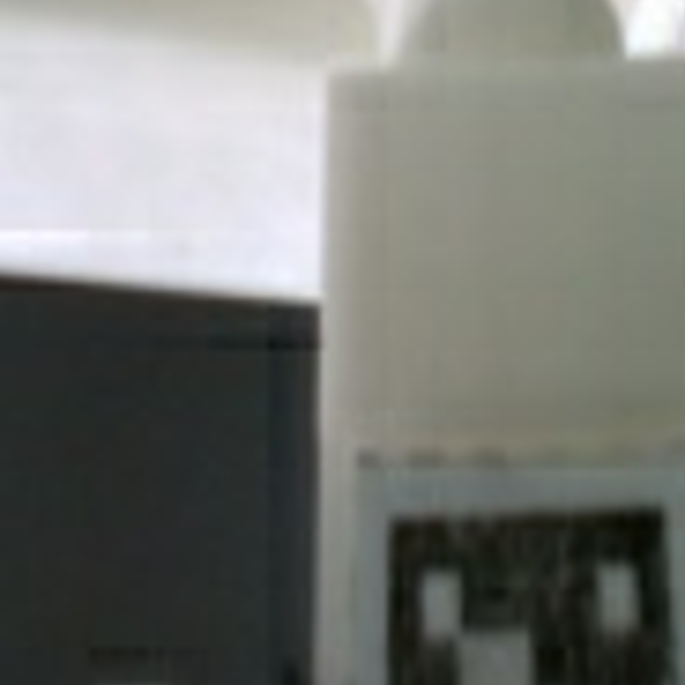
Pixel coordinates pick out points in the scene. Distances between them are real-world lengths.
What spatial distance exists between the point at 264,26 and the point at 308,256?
0.071ft

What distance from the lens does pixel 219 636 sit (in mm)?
262

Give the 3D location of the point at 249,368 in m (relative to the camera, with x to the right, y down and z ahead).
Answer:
(-0.017, 0.003, 0.215)

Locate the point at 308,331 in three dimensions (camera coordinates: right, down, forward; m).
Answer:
(-0.006, -0.001, 0.209)

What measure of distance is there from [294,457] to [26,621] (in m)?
0.066

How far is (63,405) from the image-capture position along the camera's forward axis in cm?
22.0

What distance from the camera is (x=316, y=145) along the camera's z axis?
0.467 ft

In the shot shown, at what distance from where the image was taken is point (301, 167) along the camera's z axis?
144mm

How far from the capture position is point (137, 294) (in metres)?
0.204

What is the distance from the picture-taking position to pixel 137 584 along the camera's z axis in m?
0.251

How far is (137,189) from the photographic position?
145 mm

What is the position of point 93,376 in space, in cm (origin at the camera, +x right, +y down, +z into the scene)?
(-4.4, 0.3, 21.5)

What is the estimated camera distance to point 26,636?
0.855ft

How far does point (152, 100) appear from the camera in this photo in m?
0.139
